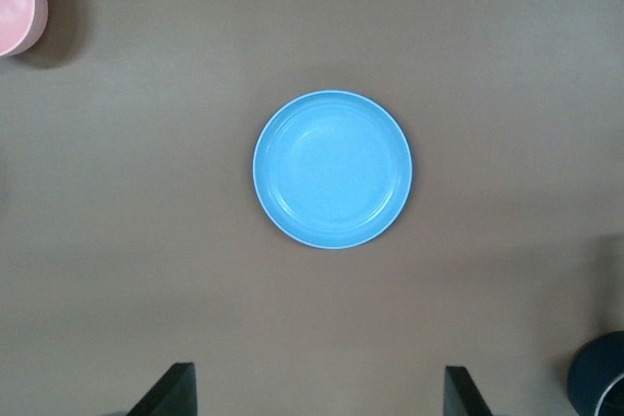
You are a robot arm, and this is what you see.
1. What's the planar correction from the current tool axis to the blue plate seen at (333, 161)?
Left by 9 mm / up by 94 mm.
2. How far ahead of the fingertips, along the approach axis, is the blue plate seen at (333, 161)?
Approximately 395 mm.
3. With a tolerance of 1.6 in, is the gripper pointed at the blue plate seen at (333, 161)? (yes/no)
No
